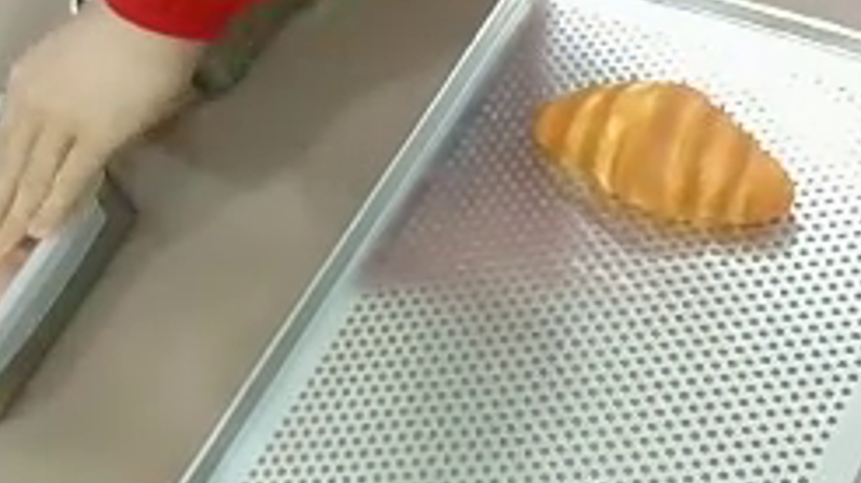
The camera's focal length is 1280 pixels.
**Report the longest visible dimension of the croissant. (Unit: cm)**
12.0 centimetres

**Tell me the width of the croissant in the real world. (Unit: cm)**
7.4 centimetres

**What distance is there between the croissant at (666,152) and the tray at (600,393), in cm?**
12.3 centimetres

